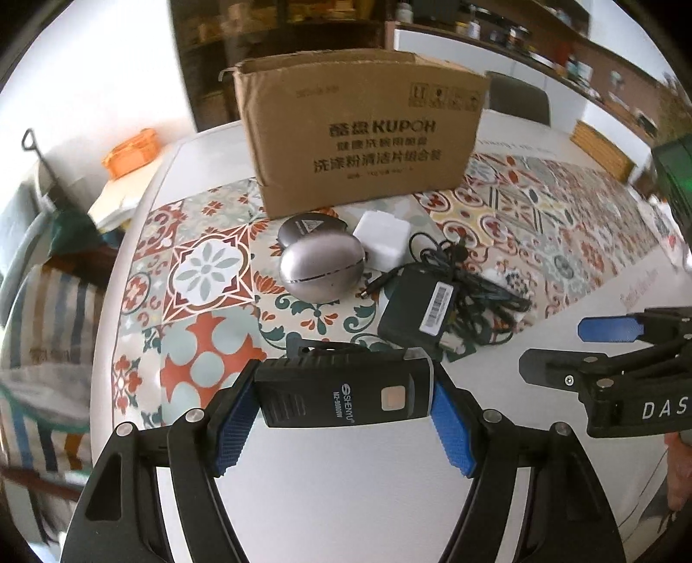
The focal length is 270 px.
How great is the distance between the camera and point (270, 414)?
0.327 feet

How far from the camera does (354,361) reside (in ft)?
0.314

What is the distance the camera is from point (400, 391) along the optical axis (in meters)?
0.092

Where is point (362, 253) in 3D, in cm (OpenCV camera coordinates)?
(1.3, -2.9, 18.6)

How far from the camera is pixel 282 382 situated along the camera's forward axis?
0.306 ft

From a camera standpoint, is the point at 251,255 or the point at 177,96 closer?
the point at 251,255

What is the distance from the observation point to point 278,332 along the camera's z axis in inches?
7.37

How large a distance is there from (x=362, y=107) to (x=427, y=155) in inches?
3.56

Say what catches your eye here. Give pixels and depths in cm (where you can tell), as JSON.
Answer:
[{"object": "white charger block", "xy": [383, 238], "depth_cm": 19.9}, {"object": "brown cardboard box", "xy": [359, 130], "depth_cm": 19.4}, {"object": "black SHENYU flashlight", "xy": [346, 391], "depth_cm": 9.2}, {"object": "dark round case", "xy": [309, 227]}, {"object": "silver egg-shaped case", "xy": [322, 270], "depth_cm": 17.6}]

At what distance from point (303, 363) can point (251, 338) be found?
100 millimetres

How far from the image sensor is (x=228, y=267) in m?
0.222

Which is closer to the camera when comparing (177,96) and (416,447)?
(416,447)

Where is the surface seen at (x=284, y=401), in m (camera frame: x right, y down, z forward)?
(-0.023, 0.042, 0.096)

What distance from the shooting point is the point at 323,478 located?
13.2 cm

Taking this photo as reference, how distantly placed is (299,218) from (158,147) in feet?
4.608

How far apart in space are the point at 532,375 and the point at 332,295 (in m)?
0.137

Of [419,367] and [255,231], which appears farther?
[255,231]

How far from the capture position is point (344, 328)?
189 mm
